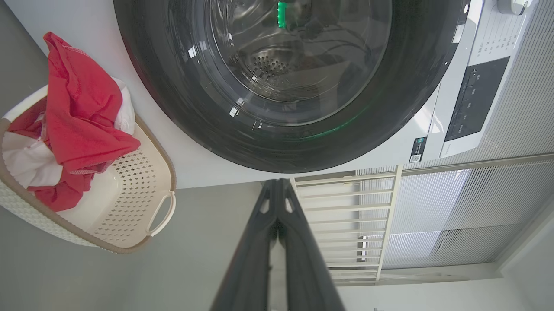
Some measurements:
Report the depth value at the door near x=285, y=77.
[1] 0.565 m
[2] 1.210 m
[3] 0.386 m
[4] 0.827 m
3
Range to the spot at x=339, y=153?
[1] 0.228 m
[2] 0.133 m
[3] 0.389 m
3
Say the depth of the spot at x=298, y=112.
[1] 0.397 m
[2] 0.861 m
1
